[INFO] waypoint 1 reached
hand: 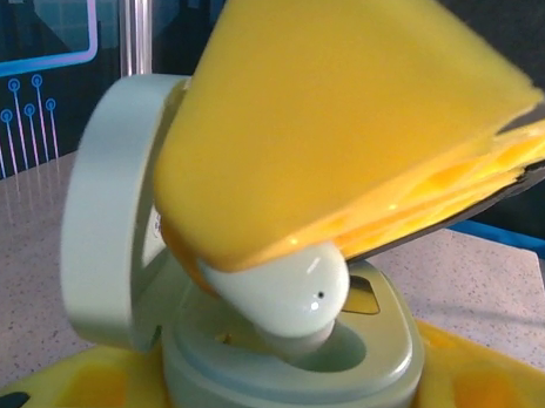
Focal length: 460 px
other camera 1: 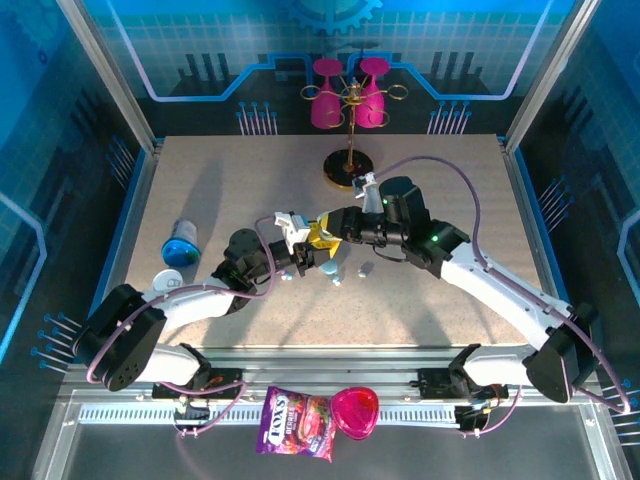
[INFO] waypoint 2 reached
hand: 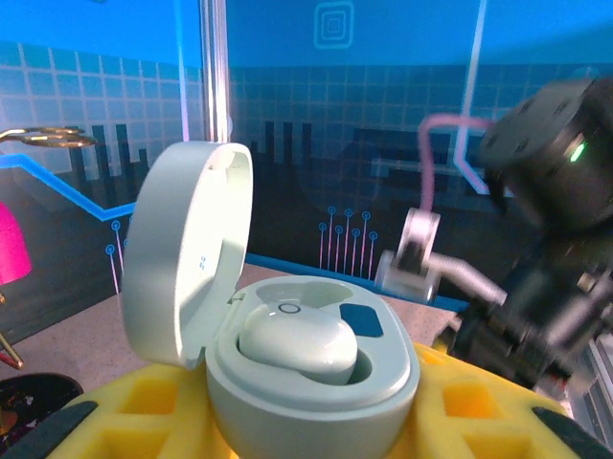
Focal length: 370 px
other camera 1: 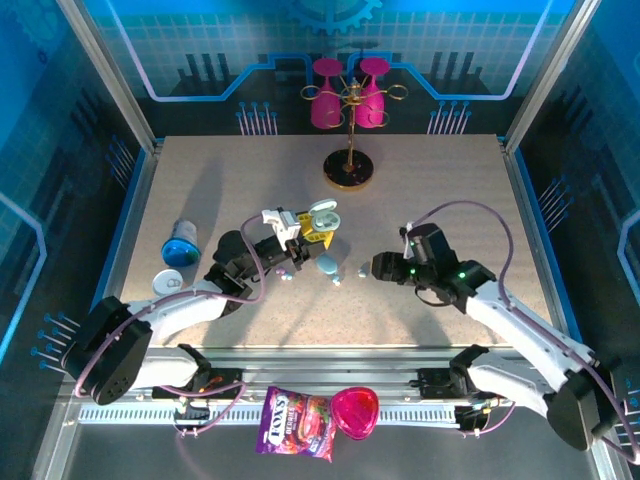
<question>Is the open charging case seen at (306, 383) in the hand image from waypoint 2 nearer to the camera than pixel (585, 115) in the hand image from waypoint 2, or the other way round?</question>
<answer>open charging case seen at (306, 383) in the hand image from waypoint 2</answer>
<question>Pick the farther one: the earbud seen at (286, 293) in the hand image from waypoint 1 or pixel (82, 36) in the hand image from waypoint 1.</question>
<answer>pixel (82, 36) in the hand image from waypoint 1</answer>
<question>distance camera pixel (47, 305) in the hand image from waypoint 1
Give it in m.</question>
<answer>0.430</answer>
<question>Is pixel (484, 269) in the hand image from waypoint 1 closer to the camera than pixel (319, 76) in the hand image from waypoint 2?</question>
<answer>Yes</answer>
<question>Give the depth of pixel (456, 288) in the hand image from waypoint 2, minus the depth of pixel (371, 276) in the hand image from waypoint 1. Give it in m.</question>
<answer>0.607</answer>
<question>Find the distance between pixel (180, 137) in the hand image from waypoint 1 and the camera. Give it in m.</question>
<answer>0.052</answer>
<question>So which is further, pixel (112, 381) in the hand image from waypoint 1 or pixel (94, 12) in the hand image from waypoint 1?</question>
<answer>pixel (94, 12) in the hand image from waypoint 1</answer>
